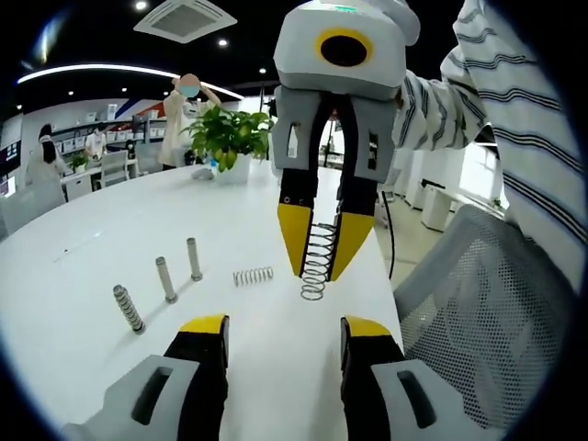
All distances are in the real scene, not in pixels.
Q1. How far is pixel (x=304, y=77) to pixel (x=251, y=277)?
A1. approximately 23.4 cm

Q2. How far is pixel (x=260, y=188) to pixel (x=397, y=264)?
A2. approximately 177.3 cm

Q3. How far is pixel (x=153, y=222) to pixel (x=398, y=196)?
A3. approximately 557.1 cm

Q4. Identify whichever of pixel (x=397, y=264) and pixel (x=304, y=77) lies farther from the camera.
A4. pixel (x=397, y=264)

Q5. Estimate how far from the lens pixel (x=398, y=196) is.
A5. approximately 473.5 cm

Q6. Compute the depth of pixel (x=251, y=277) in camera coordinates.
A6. approximately 25.3 cm

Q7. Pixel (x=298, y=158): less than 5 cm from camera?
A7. no

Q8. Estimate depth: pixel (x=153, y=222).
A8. approximately 36.9 cm

